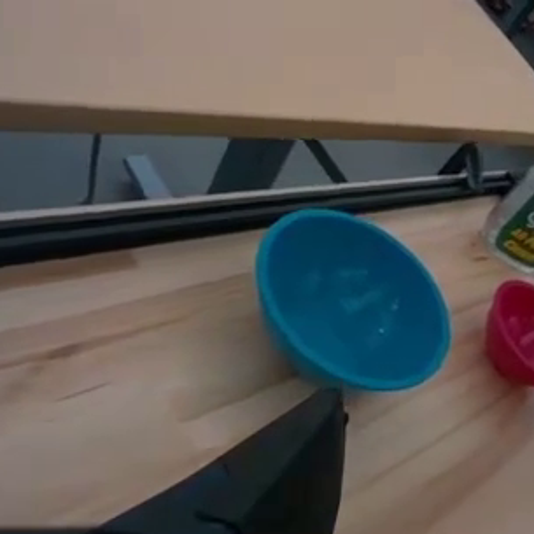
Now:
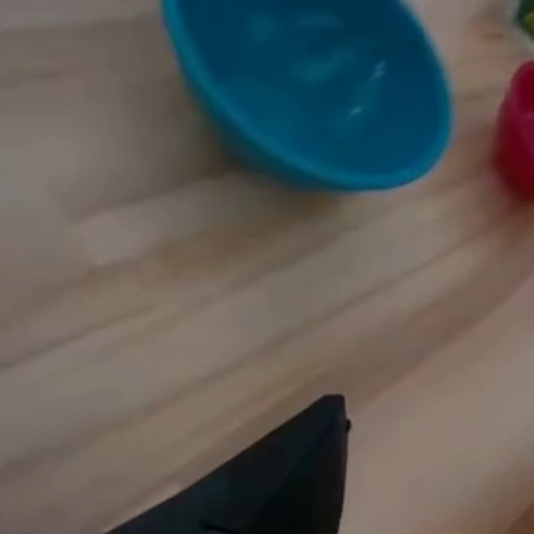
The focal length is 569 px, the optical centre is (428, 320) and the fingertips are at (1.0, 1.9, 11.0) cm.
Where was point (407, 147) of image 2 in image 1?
[417, 355]
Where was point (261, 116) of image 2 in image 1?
[312, 338]
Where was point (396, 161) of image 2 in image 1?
[409, 367]
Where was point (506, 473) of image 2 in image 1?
out of view
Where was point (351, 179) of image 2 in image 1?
[376, 383]
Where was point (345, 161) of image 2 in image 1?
[372, 369]
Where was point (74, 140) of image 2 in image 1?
[188, 365]
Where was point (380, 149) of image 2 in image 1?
[398, 358]
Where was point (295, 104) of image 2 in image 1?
[335, 328]
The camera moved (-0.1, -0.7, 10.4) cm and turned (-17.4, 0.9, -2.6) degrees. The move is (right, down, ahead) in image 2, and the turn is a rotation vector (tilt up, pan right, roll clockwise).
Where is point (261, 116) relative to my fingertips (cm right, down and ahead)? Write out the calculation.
In image 1: (312, 338)
Lens distortion: small
Without the rotation = (312, 338) rotated by (17.4, -0.9, 2.6) degrees = (301, 155)
Shift in x = 301 - 261 = 40 px
Pixels from centre = 301 - 428 = -127 px
Depth = (focal length * move right - pixels from centre * move ahead) / shift = (569 * (-0.1) - (-127) * 10.4) / 40 = (-56.9 - (-1320.8)) / 40 = 1263.9 / 40 = 31.6 cm
Right of the camera = (x - centre x) * depth / focal length = (261 - 428) * 31.6 / 569 = -9.3 cm
Down from the camera = (y - centre y) * depth / focal length = (116 - 320) * 31.6 / 569 = -11.3 cm
Offset = (right, down, depth) - fingertips = (-9.3, -11.3, 31.6) - (1.0, 1.9, 11.0) = (-10.3, -13.2, 20.6) cm
Is that point where the fingertips would close? no
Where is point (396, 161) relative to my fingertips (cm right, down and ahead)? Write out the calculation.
In image 1: (409, 367)
Lens distortion: small
Without the rotation = (409, 367) rotated by (17.4, -0.9, 2.6) degrees = (401, 191)
Shift in y = 191 - 161 = 30 px
Pixels from centre = 191 - 320 = -129 px
Depth = (focal length * move down - pixels from centre * move ahead) / shift = (569 * (-0.7) - (-129) * 10.4) / 30 = (-398.3 - (-1341.6)) / 30 = 943.3 / 30 = 31.4 cm
Right of the camera = (x - centre x) * depth / focal length = (396 - 428) * 31.4 / 569 = -1.8 cm
Down from the camera = (y - centre y) * depth / focal length = (161 - 320) * 31.4 / 569 = -8.8 cm
Offset = (right, down, depth) - fingertips = (-1.8, -8.8, 31.4) - (1.0, 1.9, 11.0) = (-2.8, -10.7, 20.4) cm
Is that point where the fingertips would close? no
